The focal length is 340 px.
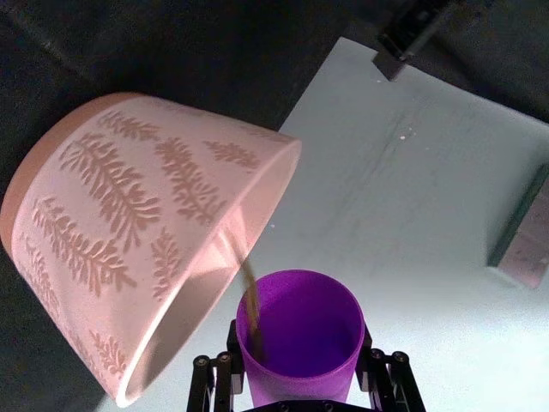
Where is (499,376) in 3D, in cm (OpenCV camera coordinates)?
(46.4, 35.0, 68.8)

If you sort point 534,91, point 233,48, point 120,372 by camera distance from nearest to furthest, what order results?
point 120,372, point 233,48, point 534,91

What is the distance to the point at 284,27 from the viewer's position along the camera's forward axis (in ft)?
0.912

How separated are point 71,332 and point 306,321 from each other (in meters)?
0.101

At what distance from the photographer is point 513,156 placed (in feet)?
2.413

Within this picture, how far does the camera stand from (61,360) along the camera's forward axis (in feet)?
0.848

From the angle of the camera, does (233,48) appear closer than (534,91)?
Yes

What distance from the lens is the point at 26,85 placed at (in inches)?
4.12

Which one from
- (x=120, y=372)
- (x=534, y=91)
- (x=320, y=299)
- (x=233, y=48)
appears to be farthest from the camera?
(x=534, y=91)

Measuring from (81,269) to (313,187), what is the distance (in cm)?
66.2

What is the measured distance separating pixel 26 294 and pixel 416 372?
73.9 centimetres

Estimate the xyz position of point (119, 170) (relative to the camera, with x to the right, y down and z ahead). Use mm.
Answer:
(-49, -11, 106)

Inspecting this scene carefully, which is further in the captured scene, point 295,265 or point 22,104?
point 295,265

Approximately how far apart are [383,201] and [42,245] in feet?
2.302

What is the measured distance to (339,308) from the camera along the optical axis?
157mm

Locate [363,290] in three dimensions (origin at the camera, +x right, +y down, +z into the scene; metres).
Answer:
(0.190, 0.179, 0.718)

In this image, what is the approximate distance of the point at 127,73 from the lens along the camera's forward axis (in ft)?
0.460

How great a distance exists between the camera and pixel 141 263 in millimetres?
95

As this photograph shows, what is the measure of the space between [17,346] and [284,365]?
0.157m

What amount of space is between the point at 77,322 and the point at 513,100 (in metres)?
0.805

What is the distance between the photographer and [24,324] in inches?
7.31

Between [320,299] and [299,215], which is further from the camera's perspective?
[299,215]

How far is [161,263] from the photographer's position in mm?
93
